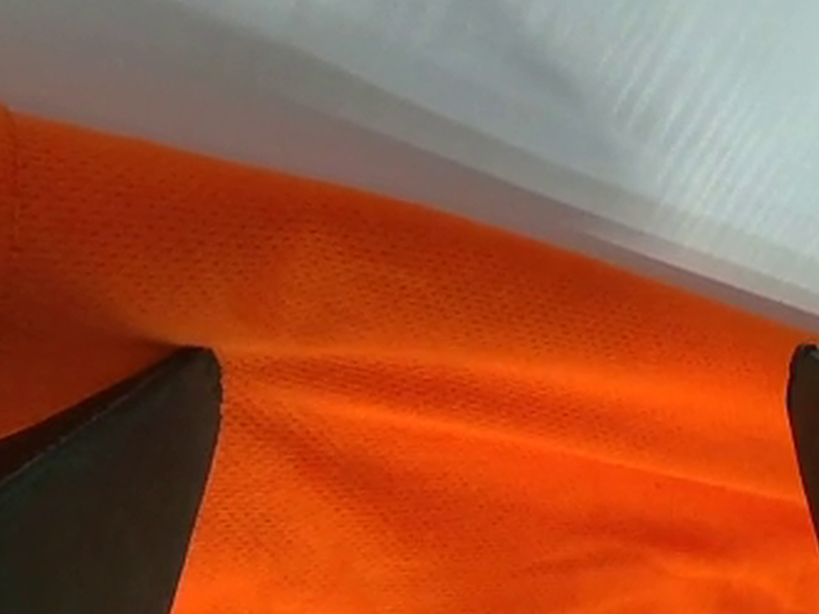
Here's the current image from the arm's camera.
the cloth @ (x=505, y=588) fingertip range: 2.8 in.
